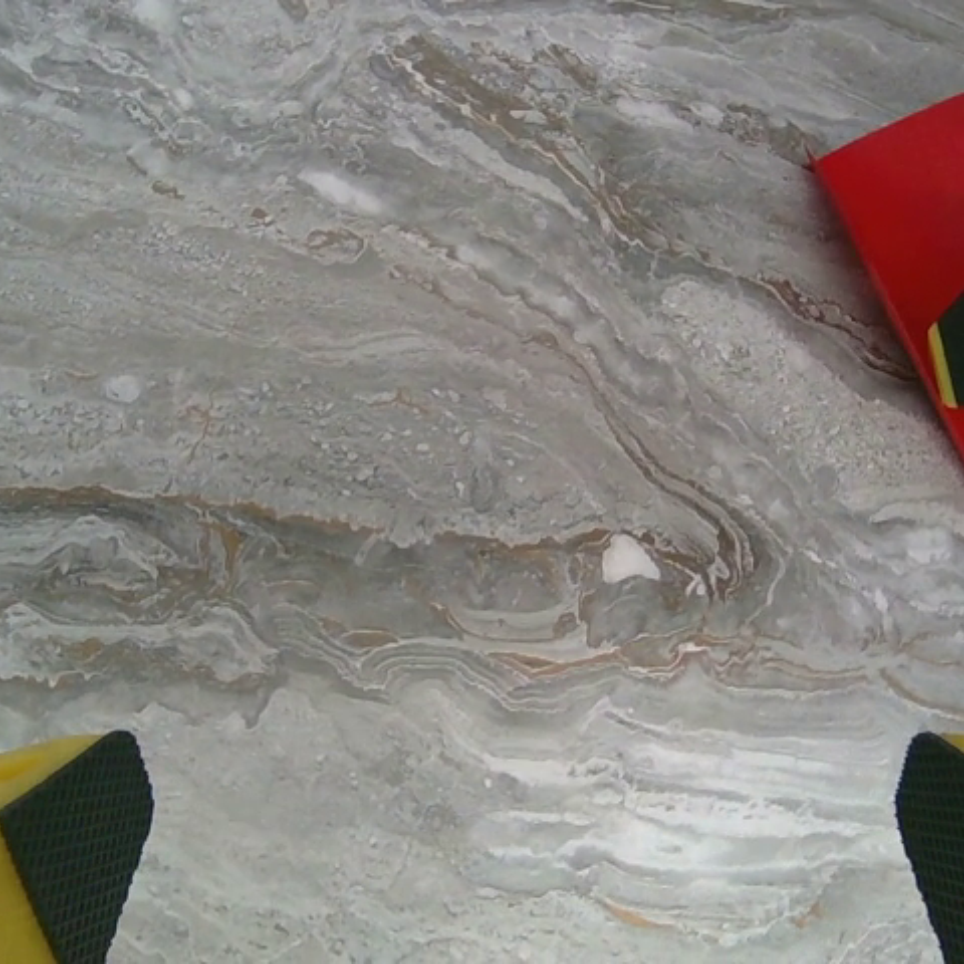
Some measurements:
Please say if the narrow red paper plane is on the left or right of the tool. Pretty sure it's right.
Along the tool's pointing axis, how far past the tip is the narrow red paper plane? 0.295 m ahead.
